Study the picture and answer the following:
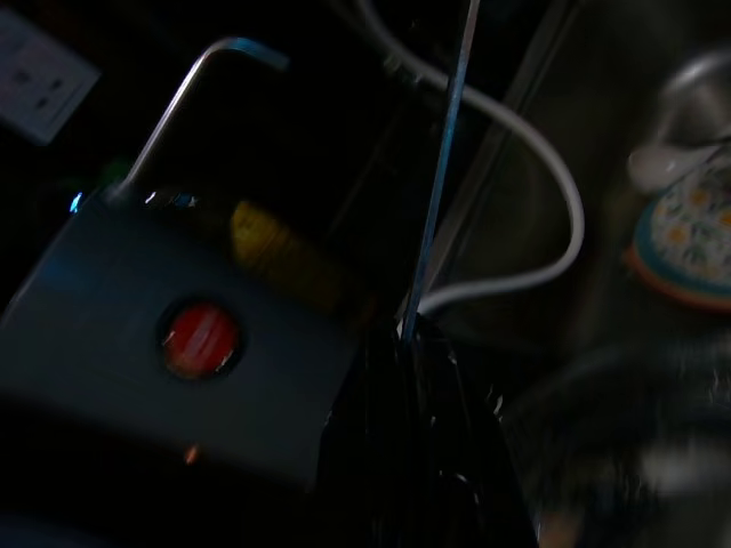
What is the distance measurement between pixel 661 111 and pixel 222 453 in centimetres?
63.9

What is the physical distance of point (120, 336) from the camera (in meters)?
0.232

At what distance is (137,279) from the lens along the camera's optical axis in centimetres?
23.4

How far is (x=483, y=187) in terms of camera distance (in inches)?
19.26

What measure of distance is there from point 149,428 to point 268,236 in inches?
8.58

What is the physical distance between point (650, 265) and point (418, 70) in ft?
0.963

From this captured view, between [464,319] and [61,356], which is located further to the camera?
[464,319]

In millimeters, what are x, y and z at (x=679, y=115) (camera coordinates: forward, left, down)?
(564, -396, -202)

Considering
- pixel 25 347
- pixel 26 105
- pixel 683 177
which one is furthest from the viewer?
pixel 683 177

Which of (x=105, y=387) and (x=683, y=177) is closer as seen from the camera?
(x=105, y=387)

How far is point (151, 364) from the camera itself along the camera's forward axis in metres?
0.241

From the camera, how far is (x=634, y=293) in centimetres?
49.1

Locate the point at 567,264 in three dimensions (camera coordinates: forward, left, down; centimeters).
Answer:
(45.9, -20.7, -1.3)

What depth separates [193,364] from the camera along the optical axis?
0.249 meters

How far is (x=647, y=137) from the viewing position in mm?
567

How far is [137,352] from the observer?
0.779 feet

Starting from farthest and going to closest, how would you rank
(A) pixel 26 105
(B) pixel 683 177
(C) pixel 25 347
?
(B) pixel 683 177
(A) pixel 26 105
(C) pixel 25 347

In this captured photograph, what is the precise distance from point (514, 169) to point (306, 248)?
24.7 centimetres

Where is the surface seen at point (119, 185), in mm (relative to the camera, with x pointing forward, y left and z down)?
(247, 132, -50)

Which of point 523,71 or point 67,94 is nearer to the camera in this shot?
point 67,94

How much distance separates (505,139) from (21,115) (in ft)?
1.510

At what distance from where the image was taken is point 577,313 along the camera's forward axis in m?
0.502

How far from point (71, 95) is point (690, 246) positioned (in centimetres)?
58.1
